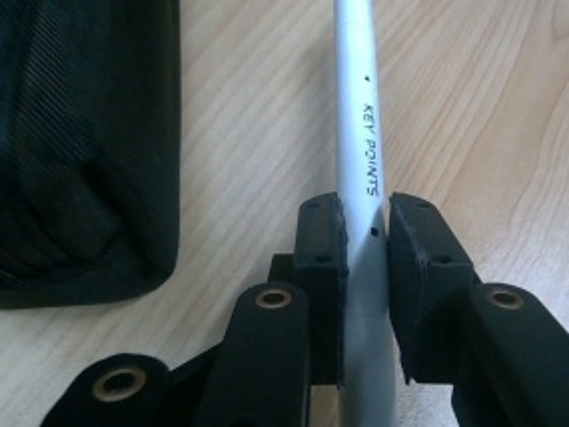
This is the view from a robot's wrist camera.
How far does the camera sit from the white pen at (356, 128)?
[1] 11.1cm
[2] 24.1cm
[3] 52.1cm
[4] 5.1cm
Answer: [1]
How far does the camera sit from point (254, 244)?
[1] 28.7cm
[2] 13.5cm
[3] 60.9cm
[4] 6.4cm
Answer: [2]
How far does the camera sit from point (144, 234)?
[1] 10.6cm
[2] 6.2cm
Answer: [1]
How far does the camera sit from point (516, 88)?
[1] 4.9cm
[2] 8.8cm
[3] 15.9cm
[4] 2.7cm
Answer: [3]
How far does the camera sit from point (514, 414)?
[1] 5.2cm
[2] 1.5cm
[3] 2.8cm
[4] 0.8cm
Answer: [1]
